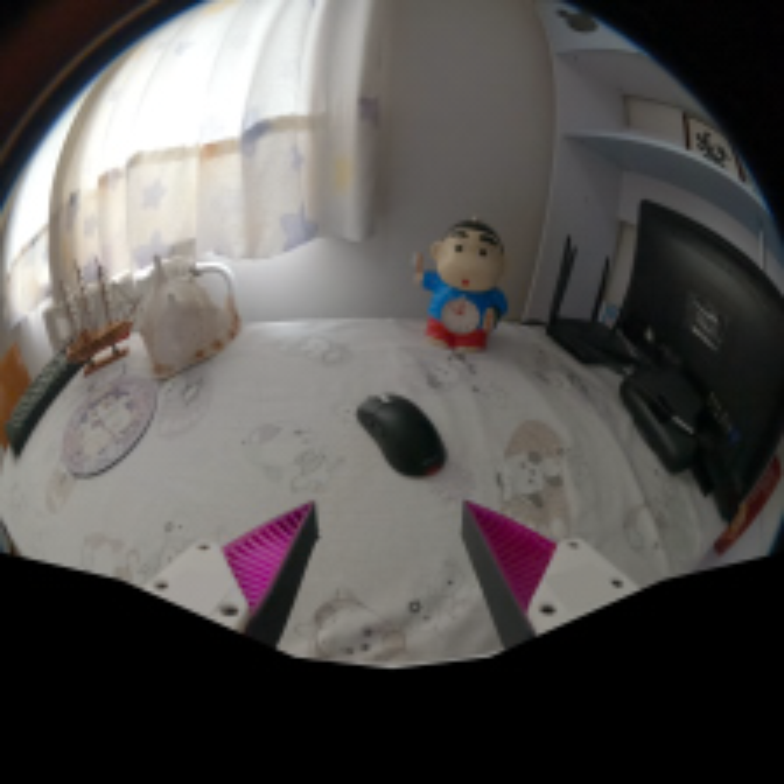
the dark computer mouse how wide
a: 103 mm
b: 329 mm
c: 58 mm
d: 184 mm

c

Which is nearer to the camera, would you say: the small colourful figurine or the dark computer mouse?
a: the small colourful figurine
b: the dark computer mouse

b

